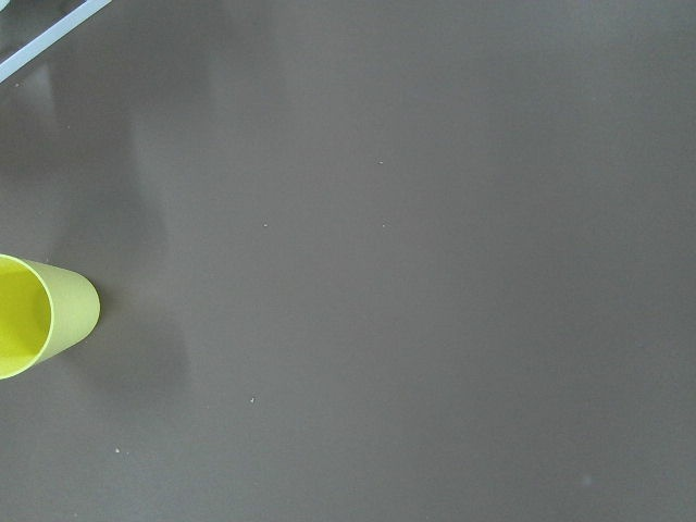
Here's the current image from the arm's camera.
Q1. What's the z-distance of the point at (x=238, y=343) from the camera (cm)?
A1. 38 cm

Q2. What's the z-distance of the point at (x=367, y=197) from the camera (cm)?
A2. 38 cm

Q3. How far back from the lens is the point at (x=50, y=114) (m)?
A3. 0.38 m

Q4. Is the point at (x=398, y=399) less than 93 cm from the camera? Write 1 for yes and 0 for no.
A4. 1

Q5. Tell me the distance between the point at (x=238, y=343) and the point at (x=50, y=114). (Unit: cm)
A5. 22 cm

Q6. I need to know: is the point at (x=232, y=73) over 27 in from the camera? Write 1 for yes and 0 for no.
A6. 0

